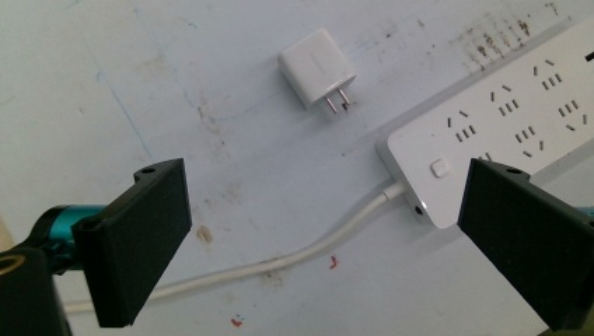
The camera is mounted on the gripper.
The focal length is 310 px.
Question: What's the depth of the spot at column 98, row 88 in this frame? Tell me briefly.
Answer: 10.3 in, roughly.

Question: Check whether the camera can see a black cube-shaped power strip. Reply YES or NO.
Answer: NO

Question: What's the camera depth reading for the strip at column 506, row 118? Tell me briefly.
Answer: Roughly 9.5 in.

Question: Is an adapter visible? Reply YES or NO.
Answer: YES

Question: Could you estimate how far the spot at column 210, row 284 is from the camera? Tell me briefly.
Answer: Its depth is about 10.1 in.

